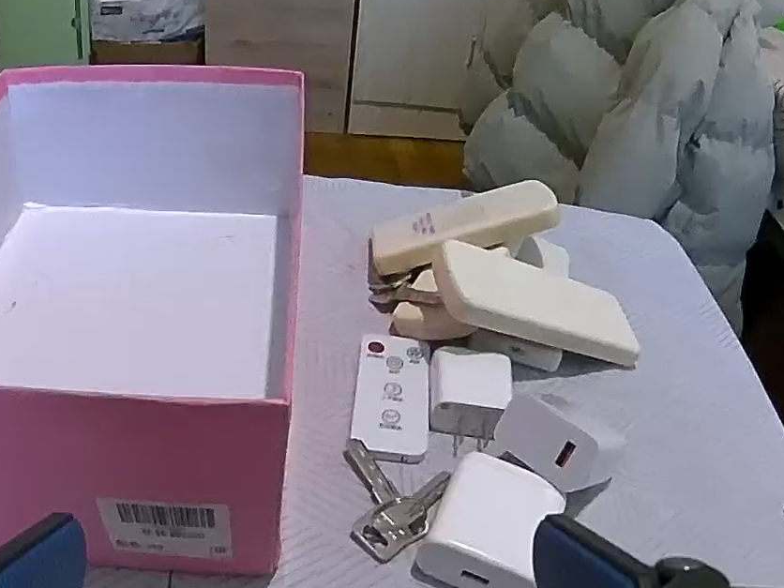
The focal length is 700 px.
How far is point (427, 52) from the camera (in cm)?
198.6
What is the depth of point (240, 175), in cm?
44.8
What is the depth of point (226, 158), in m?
0.440
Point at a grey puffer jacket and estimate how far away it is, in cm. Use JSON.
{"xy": [624, 88], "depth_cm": 86.7}
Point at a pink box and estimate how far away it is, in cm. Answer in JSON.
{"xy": [56, 317], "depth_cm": 38.6}
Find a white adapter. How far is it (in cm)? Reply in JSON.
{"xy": [572, 448], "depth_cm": 28.6}
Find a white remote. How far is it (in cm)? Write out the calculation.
Position in the image: (389, 418)
Edge pixels: (355, 393), (428, 402)
Size in the image = sqrt((428 - 355)^2 + (402 - 393)^2) = 74 px
Real size: about 3.8 cm
Distance from the camera = focal length * real size / size in the image = 700 * 3.8 / 74 = 35.9 cm
